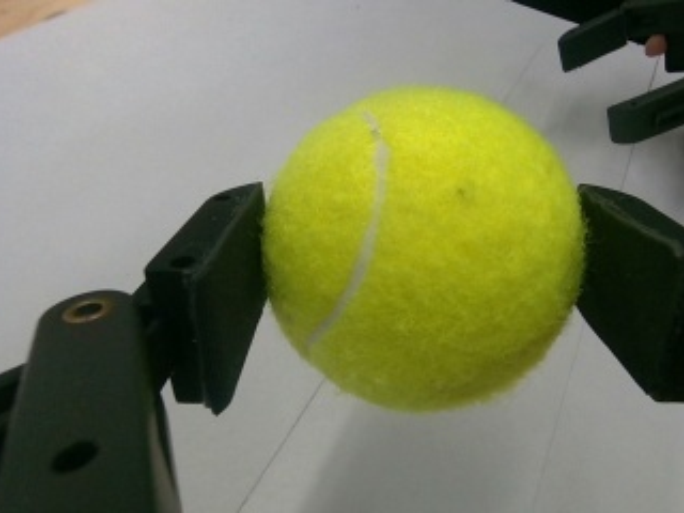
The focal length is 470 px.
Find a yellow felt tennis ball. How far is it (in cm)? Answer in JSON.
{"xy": [424, 227], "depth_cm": 6.3}
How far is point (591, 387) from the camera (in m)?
0.20
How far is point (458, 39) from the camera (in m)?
0.38
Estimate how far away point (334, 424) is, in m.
0.18
